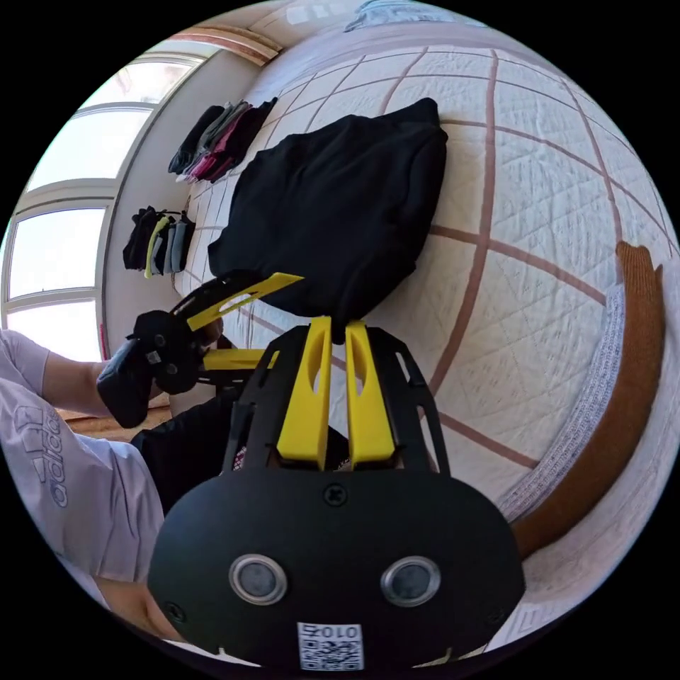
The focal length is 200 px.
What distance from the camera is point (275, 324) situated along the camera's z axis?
1.067 ft

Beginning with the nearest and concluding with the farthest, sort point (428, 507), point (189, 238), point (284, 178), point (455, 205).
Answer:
1. point (428, 507)
2. point (455, 205)
3. point (284, 178)
4. point (189, 238)

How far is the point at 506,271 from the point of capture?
140 mm

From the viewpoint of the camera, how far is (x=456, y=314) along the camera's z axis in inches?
6.78

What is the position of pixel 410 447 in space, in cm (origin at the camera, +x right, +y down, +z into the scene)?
(2.5, 3.4, 6.1)

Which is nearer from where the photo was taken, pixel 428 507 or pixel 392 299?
pixel 428 507

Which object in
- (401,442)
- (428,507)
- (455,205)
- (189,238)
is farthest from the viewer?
(189,238)

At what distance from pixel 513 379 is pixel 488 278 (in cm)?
9.9

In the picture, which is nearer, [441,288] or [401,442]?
[401,442]

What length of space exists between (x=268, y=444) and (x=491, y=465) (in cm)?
22.8

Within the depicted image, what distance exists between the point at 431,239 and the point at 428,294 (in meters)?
0.061

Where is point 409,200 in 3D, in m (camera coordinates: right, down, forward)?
(0.074, -0.154, 0.167)

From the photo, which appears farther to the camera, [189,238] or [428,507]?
[189,238]

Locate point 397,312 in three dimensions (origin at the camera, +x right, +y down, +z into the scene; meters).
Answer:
(0.064, -0.037, 0.209)

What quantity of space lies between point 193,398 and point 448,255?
80.58 inches

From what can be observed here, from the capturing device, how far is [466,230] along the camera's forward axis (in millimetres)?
156

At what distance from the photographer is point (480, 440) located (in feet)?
0.526

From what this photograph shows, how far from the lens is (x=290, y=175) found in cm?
25.3

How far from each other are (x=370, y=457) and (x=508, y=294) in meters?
0.191

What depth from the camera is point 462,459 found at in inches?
6.77

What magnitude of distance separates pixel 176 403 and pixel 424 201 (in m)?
2.019

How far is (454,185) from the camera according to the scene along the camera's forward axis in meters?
0.152

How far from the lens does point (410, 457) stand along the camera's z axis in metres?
0.058
